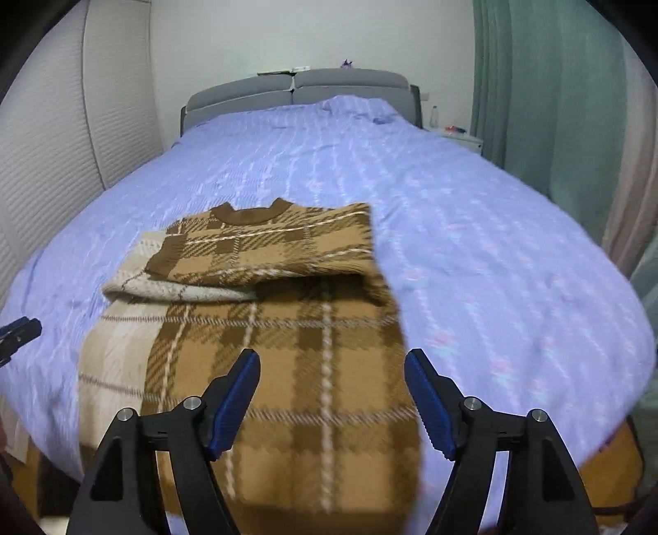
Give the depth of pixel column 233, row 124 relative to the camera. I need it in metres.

1.243 m

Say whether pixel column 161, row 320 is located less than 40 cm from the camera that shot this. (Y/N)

Y

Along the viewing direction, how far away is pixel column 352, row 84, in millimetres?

1419 mm

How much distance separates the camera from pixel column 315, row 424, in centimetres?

17.9 cm

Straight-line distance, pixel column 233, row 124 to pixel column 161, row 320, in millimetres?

1488 mm

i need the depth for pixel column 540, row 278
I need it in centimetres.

27.3 cm

